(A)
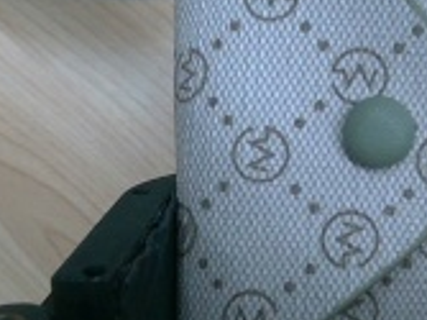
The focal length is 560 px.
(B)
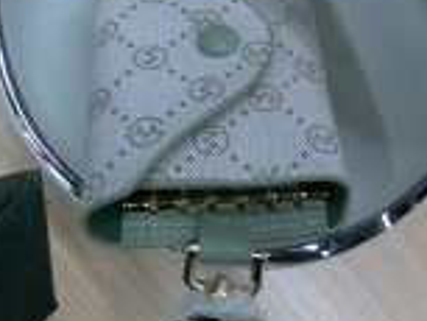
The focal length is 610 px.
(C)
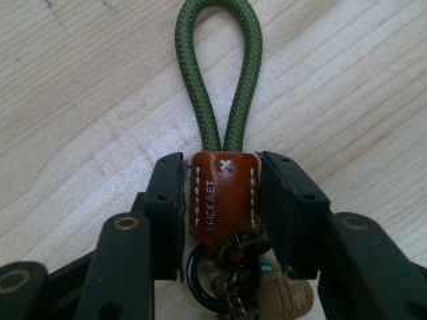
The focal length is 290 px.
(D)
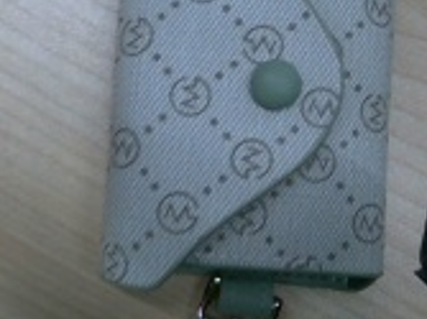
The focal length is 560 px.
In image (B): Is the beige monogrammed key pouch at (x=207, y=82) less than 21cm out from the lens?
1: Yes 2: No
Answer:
1
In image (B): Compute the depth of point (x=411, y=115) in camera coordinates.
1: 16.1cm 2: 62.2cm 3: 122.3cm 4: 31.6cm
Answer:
1
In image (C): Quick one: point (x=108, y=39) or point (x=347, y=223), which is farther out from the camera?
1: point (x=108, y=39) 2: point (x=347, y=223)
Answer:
1
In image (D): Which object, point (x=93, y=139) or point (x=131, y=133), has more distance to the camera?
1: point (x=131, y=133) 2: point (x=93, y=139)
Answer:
2
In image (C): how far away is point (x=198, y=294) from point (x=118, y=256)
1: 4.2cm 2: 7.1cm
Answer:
1
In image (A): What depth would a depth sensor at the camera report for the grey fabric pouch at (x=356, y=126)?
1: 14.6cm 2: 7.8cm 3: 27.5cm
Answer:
2
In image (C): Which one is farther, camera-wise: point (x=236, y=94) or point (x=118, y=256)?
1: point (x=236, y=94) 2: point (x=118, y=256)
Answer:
1
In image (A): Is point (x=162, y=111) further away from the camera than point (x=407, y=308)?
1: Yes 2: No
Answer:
1
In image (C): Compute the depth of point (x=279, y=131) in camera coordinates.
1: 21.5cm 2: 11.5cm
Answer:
2
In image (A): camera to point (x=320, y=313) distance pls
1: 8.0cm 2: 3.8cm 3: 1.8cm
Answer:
1
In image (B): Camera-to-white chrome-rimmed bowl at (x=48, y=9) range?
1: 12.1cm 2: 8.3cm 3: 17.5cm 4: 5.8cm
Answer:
3
